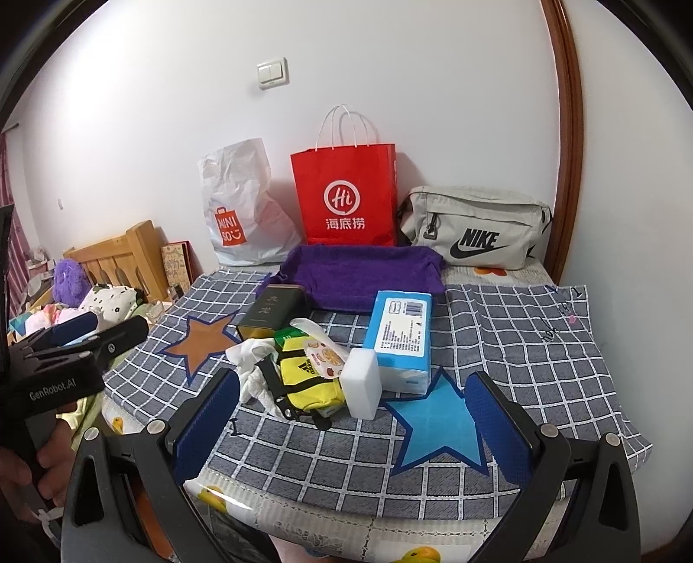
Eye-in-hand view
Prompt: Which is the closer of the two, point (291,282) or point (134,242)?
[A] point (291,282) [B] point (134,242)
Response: [A]

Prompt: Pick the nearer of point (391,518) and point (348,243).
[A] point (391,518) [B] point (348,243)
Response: [A]

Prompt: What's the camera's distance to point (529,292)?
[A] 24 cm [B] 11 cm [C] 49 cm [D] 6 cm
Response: [C]

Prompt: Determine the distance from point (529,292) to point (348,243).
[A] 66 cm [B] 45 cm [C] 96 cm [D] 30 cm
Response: [B]

